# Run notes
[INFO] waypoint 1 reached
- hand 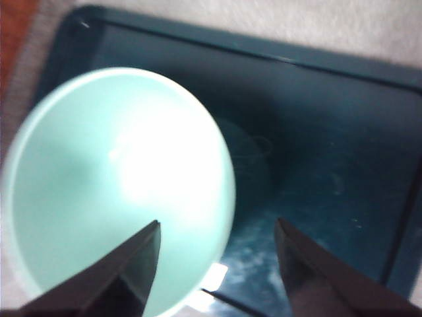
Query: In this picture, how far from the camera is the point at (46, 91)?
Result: Approx. 222 millimetres
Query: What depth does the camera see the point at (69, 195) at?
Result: Approx. 181 millimetres
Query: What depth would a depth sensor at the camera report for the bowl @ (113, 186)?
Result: Approx. 195 millimetres
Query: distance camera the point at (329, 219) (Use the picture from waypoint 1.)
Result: Approx. 161 millimetres
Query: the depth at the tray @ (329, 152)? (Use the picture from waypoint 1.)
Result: Approx. 164 millimetres
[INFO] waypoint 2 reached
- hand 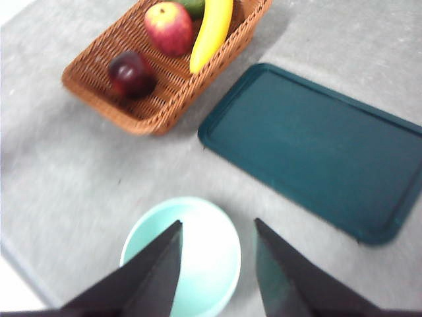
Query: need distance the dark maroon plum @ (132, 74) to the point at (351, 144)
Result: Approx. 301 millimetres
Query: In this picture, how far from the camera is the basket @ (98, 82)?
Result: Approx. 464 millimetres
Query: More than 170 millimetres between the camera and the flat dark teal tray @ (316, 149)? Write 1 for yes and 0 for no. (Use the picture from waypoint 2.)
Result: 1
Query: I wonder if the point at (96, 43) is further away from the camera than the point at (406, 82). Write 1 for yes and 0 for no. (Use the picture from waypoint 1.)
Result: 1
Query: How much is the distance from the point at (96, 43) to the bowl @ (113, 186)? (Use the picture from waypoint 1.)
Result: Approx. 104 millimetres
